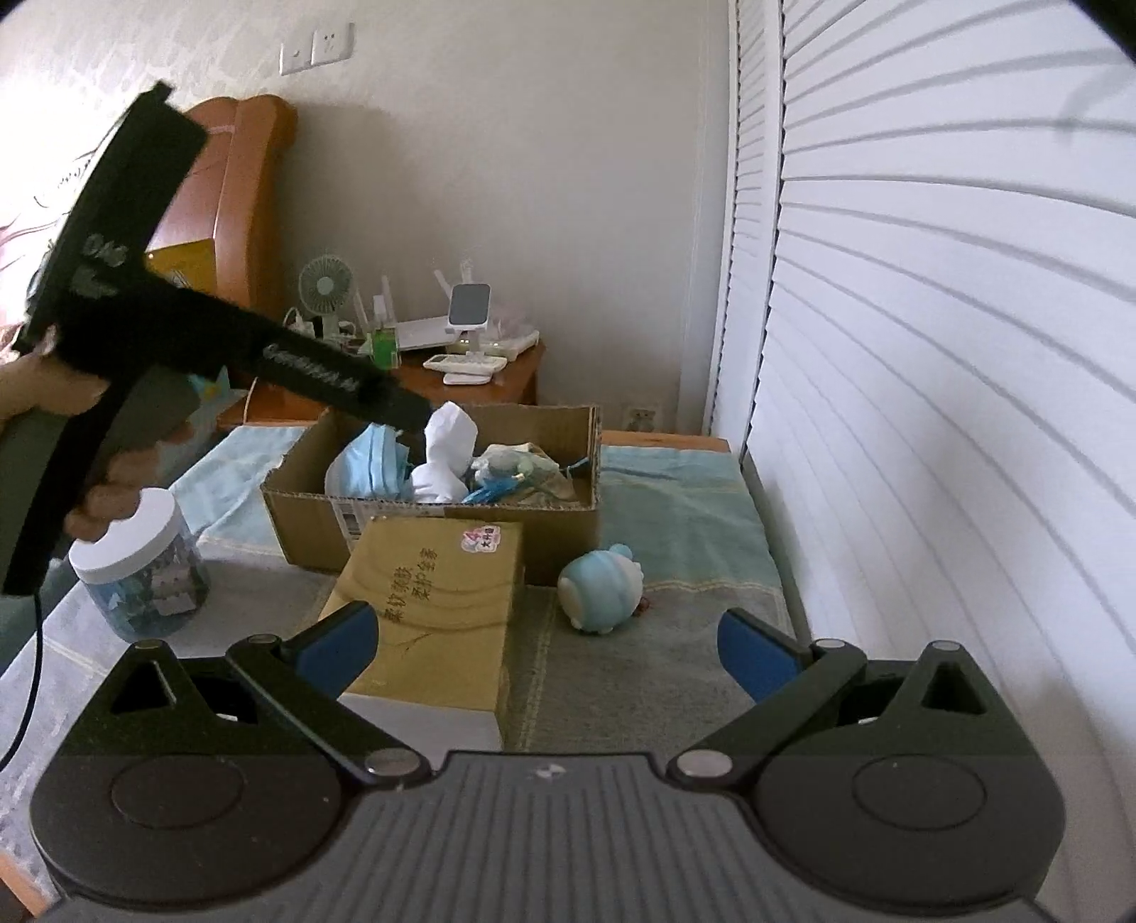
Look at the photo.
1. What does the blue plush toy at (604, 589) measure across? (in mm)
51 mm
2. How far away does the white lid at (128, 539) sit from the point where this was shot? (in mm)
270 mm
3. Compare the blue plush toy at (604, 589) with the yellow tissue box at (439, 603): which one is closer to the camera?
the yellow tissue box
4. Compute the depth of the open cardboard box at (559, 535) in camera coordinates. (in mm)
314 mm
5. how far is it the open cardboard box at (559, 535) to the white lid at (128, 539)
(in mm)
290 mm
